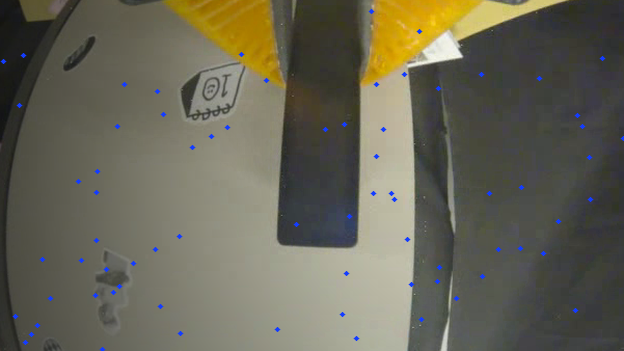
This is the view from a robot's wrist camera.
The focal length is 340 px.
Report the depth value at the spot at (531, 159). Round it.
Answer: About 34 in.
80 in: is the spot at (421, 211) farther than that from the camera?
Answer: No.
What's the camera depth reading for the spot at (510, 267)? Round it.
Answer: About 34 in.
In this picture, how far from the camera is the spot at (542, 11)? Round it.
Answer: About 32 in.
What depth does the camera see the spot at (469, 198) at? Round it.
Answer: About 40 in.
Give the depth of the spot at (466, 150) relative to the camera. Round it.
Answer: About 40 in.
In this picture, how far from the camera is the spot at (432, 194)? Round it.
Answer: About 42 in.
